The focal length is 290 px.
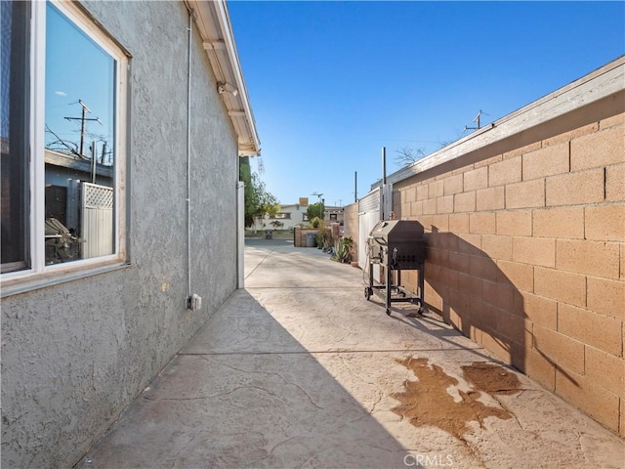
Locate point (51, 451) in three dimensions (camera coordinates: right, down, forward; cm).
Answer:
(-128, 106, 143)

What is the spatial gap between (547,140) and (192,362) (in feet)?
12.2

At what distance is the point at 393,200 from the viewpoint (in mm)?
5828

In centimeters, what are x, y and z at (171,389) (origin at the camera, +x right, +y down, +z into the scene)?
(-115, 126, 238)

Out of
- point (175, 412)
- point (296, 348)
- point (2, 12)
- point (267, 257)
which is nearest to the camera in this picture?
point (2, 12)

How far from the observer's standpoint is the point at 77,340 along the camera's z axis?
1.59 meters

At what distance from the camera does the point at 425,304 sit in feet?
15.0

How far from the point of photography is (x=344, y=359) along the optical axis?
2924mm

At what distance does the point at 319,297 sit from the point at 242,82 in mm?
3934

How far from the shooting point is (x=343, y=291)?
593 centimetres

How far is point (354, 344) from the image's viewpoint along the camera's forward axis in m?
3.29

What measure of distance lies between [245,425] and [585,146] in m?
3.07

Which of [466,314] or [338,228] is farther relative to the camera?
[338,228]

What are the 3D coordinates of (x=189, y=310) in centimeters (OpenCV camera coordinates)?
(-140, 86, 333)

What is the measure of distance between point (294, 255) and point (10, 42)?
11.6m

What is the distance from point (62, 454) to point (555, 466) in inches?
104

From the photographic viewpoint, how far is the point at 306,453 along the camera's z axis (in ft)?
5.59

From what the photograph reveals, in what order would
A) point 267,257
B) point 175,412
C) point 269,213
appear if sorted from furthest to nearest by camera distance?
1. point 269,213
2. point 267,257
3. point 175,412

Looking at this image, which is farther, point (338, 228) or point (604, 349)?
point (338, 228)

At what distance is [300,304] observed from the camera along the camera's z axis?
16.3 feet

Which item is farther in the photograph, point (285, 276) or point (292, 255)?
point (292, 255)

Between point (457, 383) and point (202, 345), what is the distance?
2.58 metres

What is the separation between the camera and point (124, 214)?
6.95 ft
